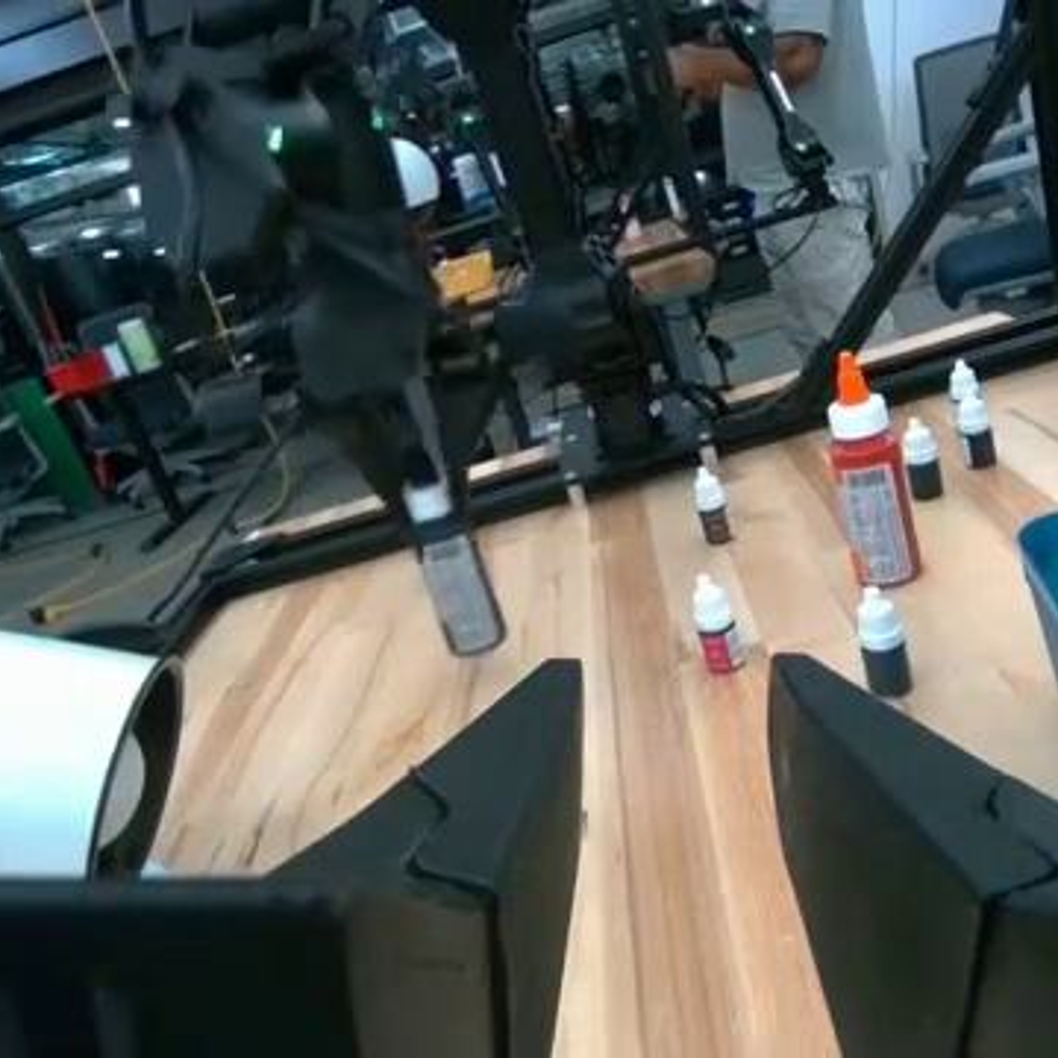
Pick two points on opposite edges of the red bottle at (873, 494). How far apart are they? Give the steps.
Actual span ≈ 12.3 cm
Edge pixels: (844, 353), (893, 586)
Span in pixels = √((893 - 844)² + (586 - 353)²) = 238 px
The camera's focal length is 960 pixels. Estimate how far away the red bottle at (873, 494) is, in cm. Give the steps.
Distance = focal length · actual span / span in pixels = 960 · 12.3 / 238 = 49.6 cm
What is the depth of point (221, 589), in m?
0.785
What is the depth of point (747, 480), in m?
0.692
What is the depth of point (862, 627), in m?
0.406
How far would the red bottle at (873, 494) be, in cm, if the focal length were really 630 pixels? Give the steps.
Distance = focal length · actual span / span in pixels = 630 · 12.3 / 238 = 32.6 cm
